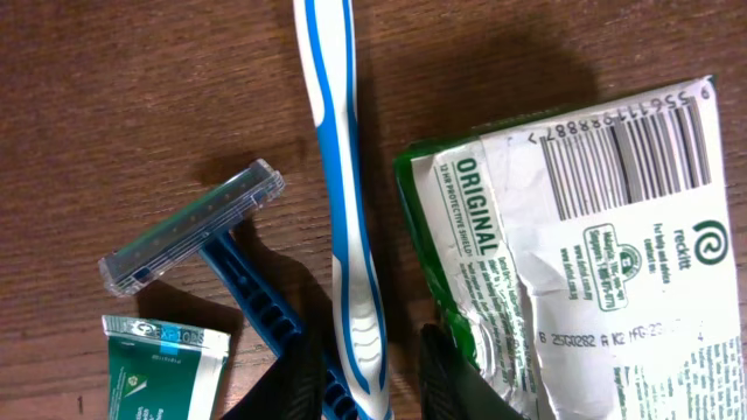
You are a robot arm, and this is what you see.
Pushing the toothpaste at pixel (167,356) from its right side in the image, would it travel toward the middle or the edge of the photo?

the edge

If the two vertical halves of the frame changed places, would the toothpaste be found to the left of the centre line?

no

